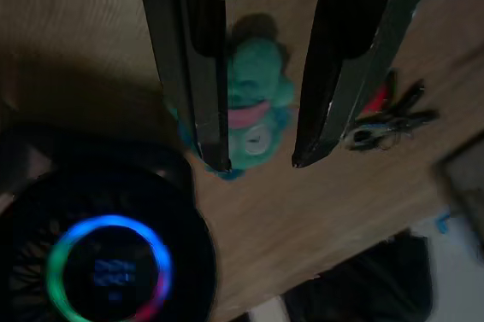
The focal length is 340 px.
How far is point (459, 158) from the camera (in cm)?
43.4
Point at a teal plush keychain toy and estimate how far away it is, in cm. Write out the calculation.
Location: (261, 93)
Endpoints: (252, 166), (264, 39)
Size in pixels = √((264 - 252)² + (166 - 39)²) = 128 px
Actual size ≈ 8.7 cm
Depth = focal length × actual size / size in pixels = 340 × 8.7 / 128 = 23.1 cm
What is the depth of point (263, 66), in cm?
20.6
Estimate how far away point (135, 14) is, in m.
0.181
